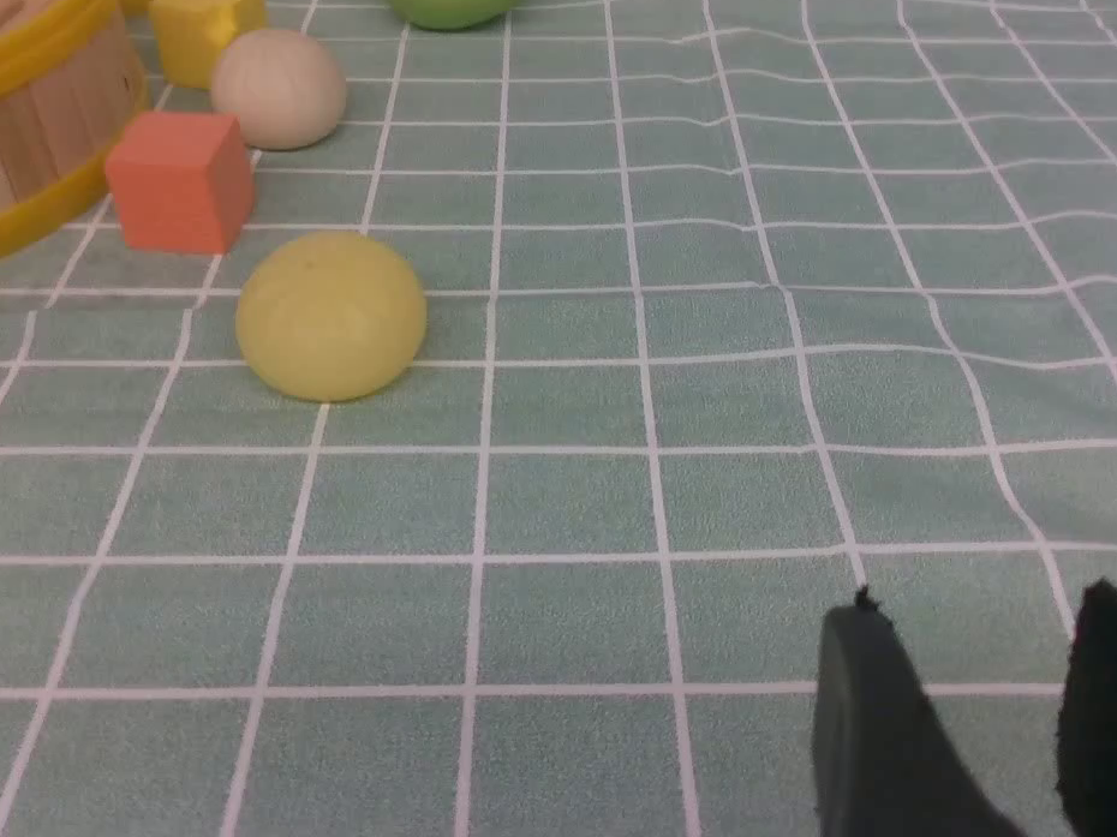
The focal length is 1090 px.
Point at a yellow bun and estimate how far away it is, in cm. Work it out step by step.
Position in the image: (330, 315)
Endpoints: (236, 317), (426, 317)
Span in pixels = 426 - 236 = 190 px
Actual span ≈ 5.5 cm
Distance = focal length × actual span / span in pixels = 1090 × 5.5 / 190 = 31.6 cm
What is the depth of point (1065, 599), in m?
0.261
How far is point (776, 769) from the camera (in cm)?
23.1
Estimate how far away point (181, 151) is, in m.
0.371
